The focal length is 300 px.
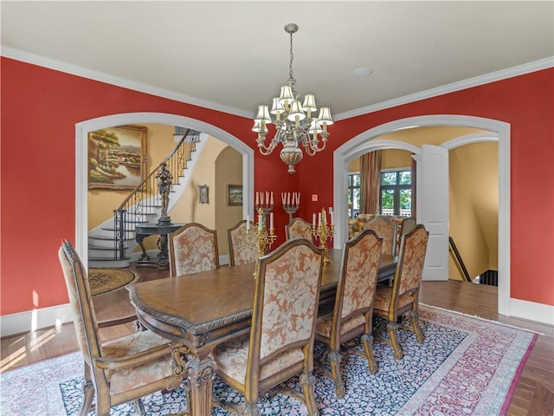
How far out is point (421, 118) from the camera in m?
4.16

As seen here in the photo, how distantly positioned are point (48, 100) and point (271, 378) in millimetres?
3536

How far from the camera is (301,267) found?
5.15 ft

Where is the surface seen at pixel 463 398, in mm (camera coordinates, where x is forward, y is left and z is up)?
(1997, -1246, -1269)

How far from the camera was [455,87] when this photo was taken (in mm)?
3814

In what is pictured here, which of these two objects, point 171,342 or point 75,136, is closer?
point 171,342

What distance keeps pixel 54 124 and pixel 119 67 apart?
3.07 ft

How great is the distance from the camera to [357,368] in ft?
7.77

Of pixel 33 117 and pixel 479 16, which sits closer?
pixel 479 16

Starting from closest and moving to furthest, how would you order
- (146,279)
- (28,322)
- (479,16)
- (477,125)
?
(479,16) < (28,322) < (477,125) < (146,279)

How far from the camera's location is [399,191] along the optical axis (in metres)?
9.46

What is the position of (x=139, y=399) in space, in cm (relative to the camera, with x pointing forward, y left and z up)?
(184, 85, -118)

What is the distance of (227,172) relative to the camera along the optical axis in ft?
21.7

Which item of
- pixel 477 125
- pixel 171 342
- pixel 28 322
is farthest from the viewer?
pixel 477 125

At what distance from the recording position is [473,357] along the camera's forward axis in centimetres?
252

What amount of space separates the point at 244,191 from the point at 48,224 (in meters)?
2.72

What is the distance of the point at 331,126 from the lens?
5.24m

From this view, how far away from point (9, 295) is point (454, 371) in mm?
4130

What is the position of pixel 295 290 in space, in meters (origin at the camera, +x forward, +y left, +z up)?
(1.57, -0.10, -0.43)

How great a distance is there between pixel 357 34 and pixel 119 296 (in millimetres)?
4235

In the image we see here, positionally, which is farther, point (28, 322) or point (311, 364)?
point (28, 322)

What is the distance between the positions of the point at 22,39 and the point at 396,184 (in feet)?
30.1

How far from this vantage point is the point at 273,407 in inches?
74.7
